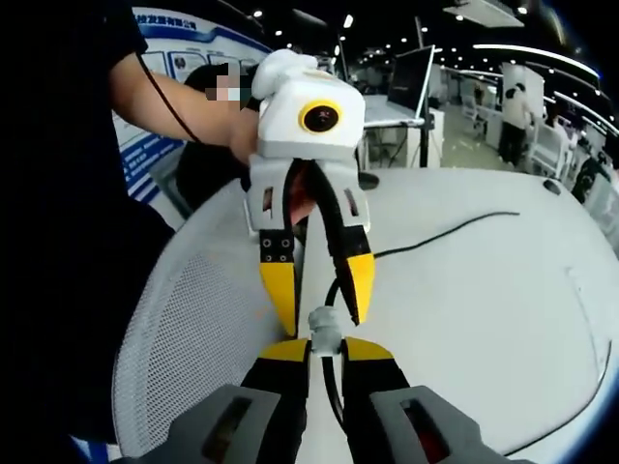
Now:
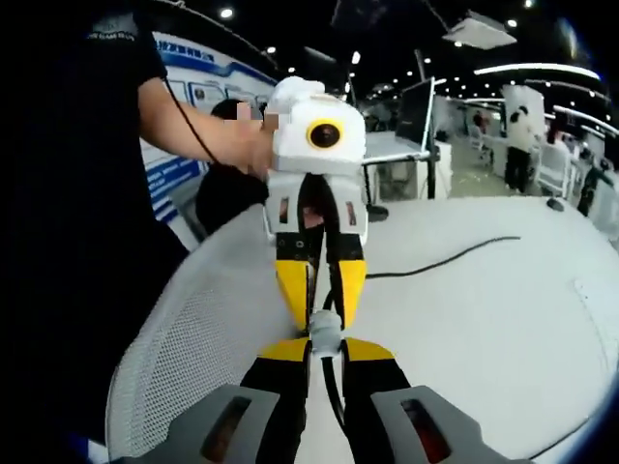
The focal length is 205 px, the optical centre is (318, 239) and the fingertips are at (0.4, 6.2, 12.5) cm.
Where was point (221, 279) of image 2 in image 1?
[208, 259]
